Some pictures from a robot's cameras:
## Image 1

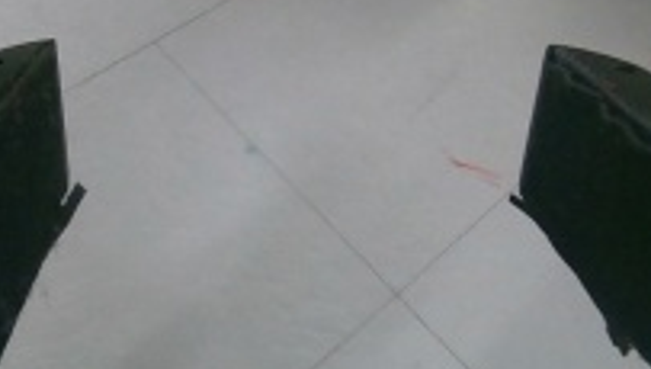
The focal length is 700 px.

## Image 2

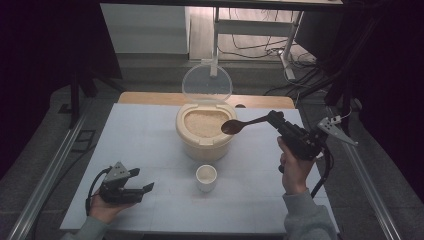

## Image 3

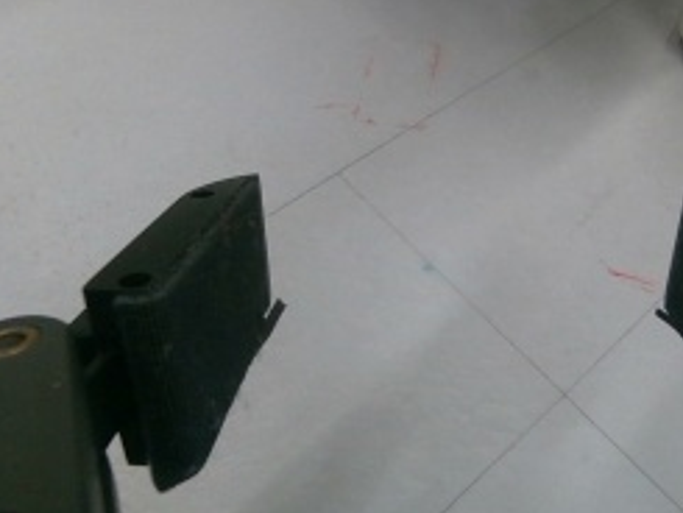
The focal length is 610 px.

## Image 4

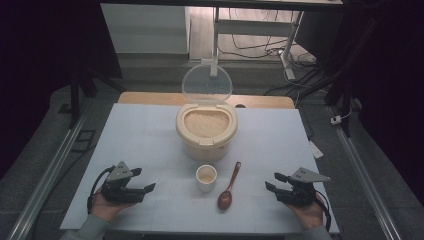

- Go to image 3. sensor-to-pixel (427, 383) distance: 149 millimetres
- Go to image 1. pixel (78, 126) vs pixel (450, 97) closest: pixel (78, 126)
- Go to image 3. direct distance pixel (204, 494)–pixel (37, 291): 72 millimetres
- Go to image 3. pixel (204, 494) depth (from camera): 139 millimetres
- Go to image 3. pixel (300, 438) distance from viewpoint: 144 millimetres
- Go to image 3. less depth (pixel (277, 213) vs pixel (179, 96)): pixel (277, 213)
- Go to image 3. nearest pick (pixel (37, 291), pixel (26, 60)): pixel (37, 291)
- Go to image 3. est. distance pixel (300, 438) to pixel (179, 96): 122 millimetres
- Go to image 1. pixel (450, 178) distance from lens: 181 millimetres
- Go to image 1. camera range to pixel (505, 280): 169 millimetres
